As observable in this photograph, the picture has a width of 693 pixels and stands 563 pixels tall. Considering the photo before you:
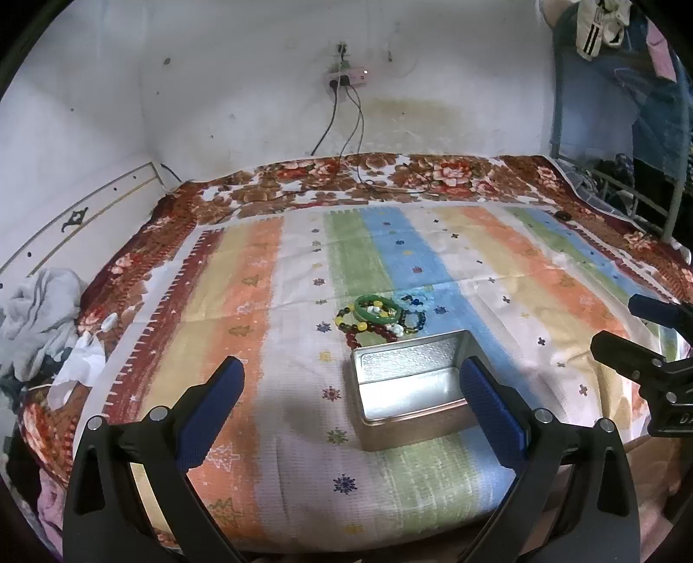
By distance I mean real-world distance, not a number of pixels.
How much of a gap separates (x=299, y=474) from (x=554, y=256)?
710 mm

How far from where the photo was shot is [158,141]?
0.91 meters

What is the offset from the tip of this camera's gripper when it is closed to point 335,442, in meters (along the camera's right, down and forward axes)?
(-0.016, 0.132, 0.119)

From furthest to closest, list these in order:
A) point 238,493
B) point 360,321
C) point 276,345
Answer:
point 360,321 > point 276,345 > point 238,493

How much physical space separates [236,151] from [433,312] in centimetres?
112.0

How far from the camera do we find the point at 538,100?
2.983ft

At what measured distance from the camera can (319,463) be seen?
0.23m

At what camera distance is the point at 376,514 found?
0.596 feet

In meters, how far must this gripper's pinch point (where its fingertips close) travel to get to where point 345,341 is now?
0.25

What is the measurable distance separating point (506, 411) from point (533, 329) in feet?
1.25

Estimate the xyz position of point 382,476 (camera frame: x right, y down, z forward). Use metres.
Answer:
(0.031, 0.190, 0.215)

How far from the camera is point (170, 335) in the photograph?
380 mm

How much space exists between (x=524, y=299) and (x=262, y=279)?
0.51 meters

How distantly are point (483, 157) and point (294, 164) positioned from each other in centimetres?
91.8

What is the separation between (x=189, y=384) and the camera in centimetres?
30.1

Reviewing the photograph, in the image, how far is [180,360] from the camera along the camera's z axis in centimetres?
33.7

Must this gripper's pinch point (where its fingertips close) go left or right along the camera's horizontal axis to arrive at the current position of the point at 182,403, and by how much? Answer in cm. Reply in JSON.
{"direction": "left", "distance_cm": 5.7}

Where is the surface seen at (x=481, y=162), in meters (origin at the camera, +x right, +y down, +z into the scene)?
(0.579, -0.550, 0.991)

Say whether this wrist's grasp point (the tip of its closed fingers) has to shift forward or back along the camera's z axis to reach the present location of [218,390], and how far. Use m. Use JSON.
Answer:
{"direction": "back", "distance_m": 0.044}

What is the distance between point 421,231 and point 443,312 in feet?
0.99

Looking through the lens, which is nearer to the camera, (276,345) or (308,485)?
(308,485)

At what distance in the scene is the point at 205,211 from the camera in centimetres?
83.3

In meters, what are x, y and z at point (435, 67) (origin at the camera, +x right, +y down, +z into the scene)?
(0.378, -0.986, 0.854)

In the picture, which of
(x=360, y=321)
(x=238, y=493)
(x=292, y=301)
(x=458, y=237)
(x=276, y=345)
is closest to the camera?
(x=238, y=493)

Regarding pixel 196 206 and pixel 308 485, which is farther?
pixel 196 206

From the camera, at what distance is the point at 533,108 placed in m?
0.94

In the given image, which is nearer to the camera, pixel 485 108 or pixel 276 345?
pixel 276 345
